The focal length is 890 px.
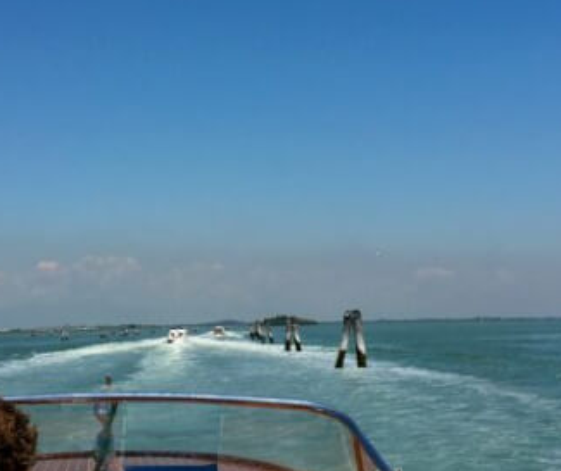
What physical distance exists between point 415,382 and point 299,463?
2321 centimetres

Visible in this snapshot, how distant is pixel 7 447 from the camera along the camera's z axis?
231 centimetres

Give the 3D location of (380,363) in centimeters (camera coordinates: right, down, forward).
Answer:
(442, 565, 3886)

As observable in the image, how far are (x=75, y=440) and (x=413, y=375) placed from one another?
1051 inches

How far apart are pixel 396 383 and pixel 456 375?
461 centimetres

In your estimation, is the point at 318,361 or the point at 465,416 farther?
the point at 318,361

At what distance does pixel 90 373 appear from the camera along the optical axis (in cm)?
2923

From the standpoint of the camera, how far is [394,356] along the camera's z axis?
153 feet

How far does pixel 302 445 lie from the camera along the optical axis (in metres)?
3.76

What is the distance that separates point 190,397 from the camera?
11.4ft

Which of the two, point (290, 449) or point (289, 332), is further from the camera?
point (289, 332)

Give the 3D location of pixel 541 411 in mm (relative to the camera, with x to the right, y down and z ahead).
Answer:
(5331, 3606, 17982)

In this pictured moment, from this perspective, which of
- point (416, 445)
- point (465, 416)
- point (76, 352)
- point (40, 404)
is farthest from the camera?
point (76, 352)

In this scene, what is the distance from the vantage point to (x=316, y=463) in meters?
3.80

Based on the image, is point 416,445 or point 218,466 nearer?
point 218,466

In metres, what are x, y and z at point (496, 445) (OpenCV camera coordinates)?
(3.23, 3.15, 13.12)

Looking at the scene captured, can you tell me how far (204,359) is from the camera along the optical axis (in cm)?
3929

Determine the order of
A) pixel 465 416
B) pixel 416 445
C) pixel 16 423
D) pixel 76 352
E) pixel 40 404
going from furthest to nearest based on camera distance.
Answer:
1. pixel 76 352
2. pixel 465 416
3. pixel 416 445
4. pixel 40 404
5. pixel 16 423

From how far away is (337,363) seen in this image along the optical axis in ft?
108

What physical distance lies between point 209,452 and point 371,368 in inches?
1219

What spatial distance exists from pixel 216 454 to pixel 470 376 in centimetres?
2587

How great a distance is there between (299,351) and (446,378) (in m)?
23.5

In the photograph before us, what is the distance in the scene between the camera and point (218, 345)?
60140 millimetres
